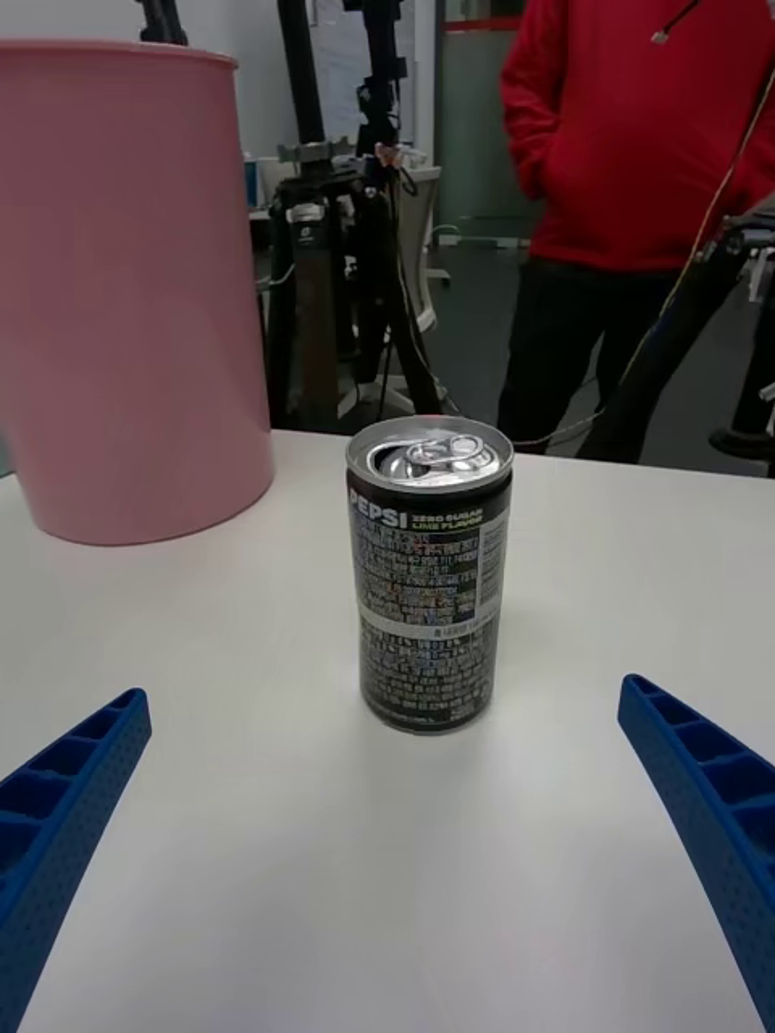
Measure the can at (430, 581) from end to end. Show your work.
Real span: about 11.3 cm
Opposite edges: (430, 417), (430, 735)
Apparent span = 735 - 417 = 318 px
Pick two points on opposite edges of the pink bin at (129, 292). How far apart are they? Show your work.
Real span: about 22.4 cm
Opposite edges: (137, 42), (137, 544)
Apparent span = 544 - 42 = 502 px
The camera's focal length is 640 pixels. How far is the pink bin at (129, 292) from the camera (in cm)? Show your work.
Depth = focal length * real span / apparent span = 640 * 22.4 / 502 = 28.6 cm
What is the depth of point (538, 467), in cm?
41.1
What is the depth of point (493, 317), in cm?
382.0
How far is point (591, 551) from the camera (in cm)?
32.8
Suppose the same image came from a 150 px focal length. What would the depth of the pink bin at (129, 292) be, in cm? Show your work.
Depth = focal length * real span / apparent span = 150 * 22.4 / 502 = 6.7 cm
